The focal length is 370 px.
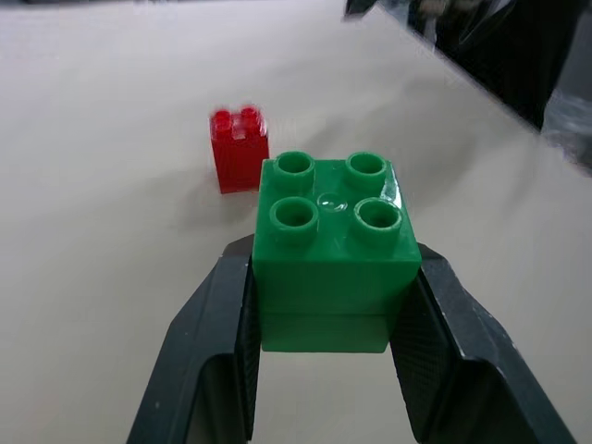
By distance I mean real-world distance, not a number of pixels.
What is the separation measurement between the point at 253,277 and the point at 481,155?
25.4 centimetres

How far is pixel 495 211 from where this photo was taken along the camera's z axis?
0.225 m

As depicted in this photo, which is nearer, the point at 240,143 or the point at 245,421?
the point at 245,421

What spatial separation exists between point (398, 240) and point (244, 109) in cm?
18.9

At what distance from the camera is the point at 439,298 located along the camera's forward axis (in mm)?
66

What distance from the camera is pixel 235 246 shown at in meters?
0.084

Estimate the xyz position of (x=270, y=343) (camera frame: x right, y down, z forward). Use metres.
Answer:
(-0.006, 0.030, 0.090)

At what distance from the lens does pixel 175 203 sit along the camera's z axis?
23.4 centimetres

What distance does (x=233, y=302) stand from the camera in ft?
0.214

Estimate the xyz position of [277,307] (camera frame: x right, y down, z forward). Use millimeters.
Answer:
(-4, 19, 80)

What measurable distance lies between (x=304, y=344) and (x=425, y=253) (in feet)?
0.120

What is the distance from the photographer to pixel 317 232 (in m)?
0.075

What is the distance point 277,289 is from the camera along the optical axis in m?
0.076

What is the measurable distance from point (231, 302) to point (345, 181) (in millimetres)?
40

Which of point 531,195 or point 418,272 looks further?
point 531,195

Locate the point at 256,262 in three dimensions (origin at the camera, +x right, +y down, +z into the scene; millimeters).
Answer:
(-8, 8, 72)

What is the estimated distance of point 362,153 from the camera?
89 mm

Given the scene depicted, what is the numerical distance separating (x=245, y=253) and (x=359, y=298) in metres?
0.026

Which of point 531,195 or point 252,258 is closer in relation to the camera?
point 252,258

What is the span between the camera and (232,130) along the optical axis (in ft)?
0.718
